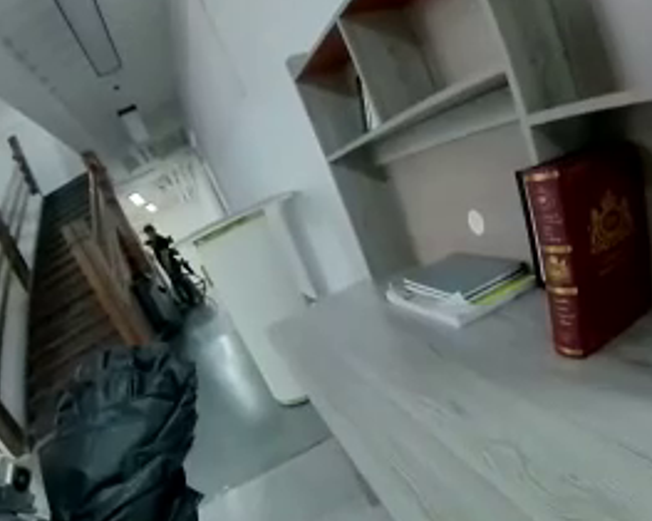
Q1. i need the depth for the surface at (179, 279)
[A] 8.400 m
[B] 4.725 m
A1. [B] 4.725 m

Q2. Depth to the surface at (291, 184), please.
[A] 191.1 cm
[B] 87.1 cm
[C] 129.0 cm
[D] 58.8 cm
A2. [A] 191.1 cm

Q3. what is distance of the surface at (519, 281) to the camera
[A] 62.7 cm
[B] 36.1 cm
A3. [A] 62.7 cm

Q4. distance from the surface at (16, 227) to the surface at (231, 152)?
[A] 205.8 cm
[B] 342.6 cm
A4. [B] 342.6 cm

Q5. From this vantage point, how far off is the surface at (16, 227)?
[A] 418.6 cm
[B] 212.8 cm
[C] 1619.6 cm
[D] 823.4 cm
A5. [A] 418.6 cm

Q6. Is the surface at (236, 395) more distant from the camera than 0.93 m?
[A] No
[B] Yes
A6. [B] Yes

